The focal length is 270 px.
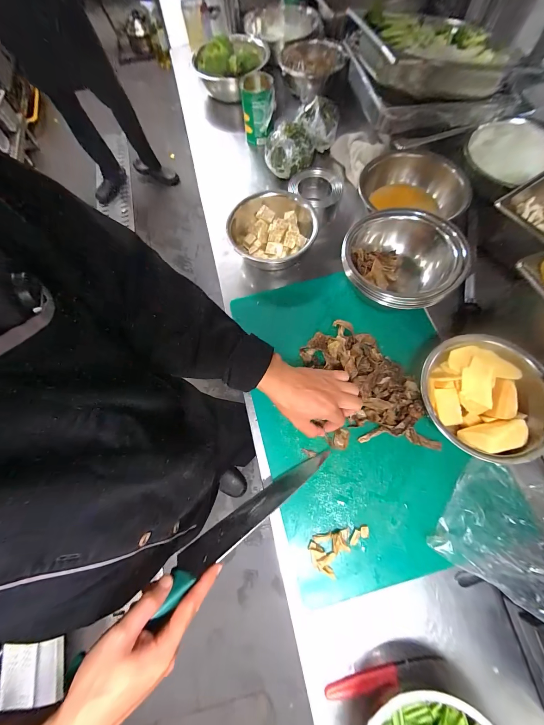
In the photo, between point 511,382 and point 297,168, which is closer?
point 511,382

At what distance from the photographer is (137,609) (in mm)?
269

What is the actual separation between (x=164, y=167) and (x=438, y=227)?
2057 mm

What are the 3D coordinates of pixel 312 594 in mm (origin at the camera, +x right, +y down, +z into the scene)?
(55, 314, 360)

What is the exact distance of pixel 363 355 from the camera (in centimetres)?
44.1

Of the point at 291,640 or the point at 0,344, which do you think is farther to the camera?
the point at 291,640

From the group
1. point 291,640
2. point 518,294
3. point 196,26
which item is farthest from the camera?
point 291,640

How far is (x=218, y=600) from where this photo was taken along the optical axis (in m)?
1.04

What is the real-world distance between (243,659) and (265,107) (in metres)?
1.73

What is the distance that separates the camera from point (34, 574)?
0.21 metres

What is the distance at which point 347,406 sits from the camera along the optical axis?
0.38m

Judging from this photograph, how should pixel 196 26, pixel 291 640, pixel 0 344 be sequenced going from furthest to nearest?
pixel 291 640
pixel 196 26
pixel 0 344

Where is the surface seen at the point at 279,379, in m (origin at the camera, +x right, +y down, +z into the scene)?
(0.010, 0.024, 0.362)

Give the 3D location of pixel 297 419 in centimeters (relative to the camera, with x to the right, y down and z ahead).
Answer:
(3.6, 8.2, 37.9)

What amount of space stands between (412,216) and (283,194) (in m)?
0.26

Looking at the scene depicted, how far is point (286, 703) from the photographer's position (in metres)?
0.94

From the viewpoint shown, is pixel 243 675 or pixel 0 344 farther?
pixel 243 675

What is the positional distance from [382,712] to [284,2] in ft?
5.17

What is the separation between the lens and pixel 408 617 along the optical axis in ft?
1.18

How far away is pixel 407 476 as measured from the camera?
1.307 feet

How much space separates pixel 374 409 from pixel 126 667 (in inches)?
15.60

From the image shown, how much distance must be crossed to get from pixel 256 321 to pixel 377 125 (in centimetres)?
50.2

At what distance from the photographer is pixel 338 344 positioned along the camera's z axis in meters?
0.45
